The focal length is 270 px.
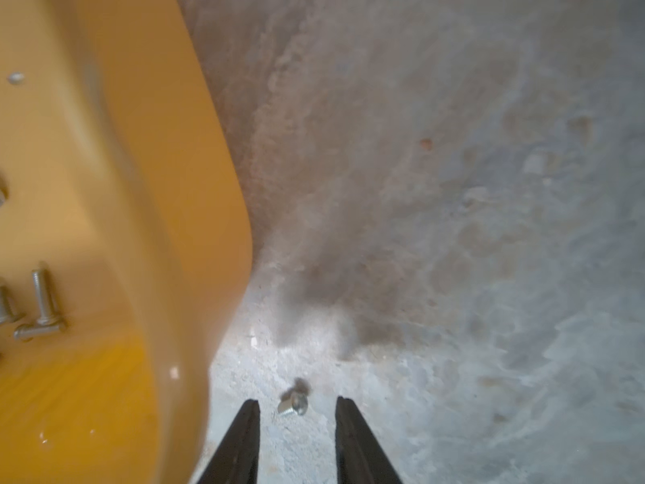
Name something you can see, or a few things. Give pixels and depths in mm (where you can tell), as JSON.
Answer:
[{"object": "lone screw", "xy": [294, 406], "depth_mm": 116}, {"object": "desktop", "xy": [467, 251], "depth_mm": 93}, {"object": "storage box", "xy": [181, 218]}, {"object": "yellow plastic tub", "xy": [157, 200]}]

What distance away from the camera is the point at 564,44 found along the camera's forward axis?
3.01 inches

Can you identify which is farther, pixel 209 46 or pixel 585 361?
pixel 585 361

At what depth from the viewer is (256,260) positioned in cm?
9.8

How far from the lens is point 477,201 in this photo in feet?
0.290

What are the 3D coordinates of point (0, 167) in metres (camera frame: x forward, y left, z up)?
(0.094, 0.123, 0.027)

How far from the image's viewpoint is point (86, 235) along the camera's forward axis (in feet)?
0.327

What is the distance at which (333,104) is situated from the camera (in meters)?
0.083

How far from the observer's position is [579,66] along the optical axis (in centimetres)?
7.8

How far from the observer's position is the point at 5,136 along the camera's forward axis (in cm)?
9.1

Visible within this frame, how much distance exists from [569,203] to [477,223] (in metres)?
0.024

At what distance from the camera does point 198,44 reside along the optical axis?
80 mm

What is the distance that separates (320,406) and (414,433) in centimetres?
4.1

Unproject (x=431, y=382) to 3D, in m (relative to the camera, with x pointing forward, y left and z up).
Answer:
(0.109, -0.042, -0.052)

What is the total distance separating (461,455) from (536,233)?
92mm

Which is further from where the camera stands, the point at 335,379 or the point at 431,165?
the point at 335,379

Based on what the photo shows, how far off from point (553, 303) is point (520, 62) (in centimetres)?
6.9
